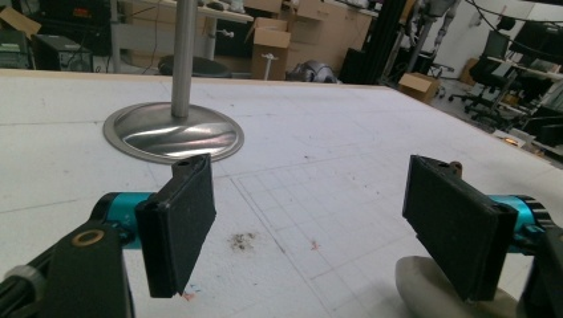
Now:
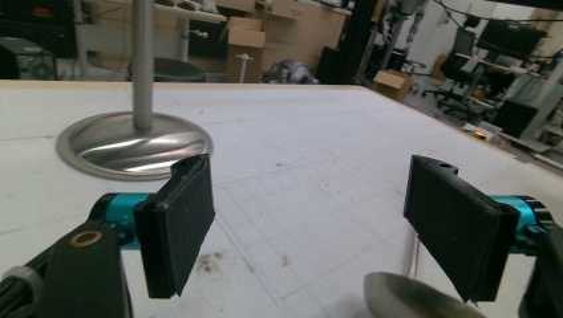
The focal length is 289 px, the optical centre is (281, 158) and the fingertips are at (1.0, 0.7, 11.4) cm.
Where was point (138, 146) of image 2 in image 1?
[176, 133]
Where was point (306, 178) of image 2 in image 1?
[333, 170]
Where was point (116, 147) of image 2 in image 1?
[155, 133]
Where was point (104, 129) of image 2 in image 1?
[145, 116]
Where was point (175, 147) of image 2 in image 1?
[210, 136]
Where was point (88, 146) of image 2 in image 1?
[131, 131]
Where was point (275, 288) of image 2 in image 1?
[305, 268]
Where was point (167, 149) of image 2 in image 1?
[203, 137]
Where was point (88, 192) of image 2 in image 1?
[132, 173]
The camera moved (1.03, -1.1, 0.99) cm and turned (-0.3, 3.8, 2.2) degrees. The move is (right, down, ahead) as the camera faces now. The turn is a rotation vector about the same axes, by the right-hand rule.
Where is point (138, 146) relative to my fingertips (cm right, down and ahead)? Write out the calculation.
Match in image 1: (176, 133)
Lens distortion: small
With the camera's turn undone = (176, 133) rotated by (0.3, -3.8, -2.2) degrees = (153, 135)
Disparity in x = 153 - 138 = 15 px
Pixels from centre = 153 - 281 = -128 px
Depth = (focal length * move right - pixels from centre * move ahead) / disparity = (289 * 1.03 - (-128) * 0.99) / 15 = (297.67 - (-126.72)) / 15 = 424.39 / 15 = 28.3 cm
Right of the camera = (x - centre x) * depth / focal length = (138 - 281) * 28.3 / 289 = -14.0 cm
Down from the camera = (y - centre y) * depth / focal length = (146 - 158) * 28.3 / 289 = -1.2 cm
From the fingertips = (right, down, depth) - fingertips = (-14.0, -1.2, 28.3) - (1.0, 0.7, 11.4) = (-15.0, -1.9, 16.9) cm
Would closing now pinch that exact spot? no
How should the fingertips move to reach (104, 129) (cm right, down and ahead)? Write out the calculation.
Match in image 1: (145, 116)
Lens distortion: small
With the camera's turn undone = (145, 116) rotated by (0.3, -3.8, -2.2) degrees = (119, 119)
Disparity in x = 119 - 104 = 15 px
Pixels from centre = 119 - 281 = -162 px
Depth = (focal length * move right - pixels from centre * move ahead) / disparity = (289 * 1.03 - (-162) * 0.99) / 15 = (297.67 - (-160.38)) / 15 = 458.05 / 15 = 30.5 cm
Right of the camera: about -18.9 cm
Down from the camera: about -3.2 cm
From the fingertips = (right, down, depth) - fingertips = (-18.9, -3.2, 30.5) - (1.0, 0.7, 11.4) = (-19.9, -3.9, 19.1) cm
Would closing now pinch that exact spot? no
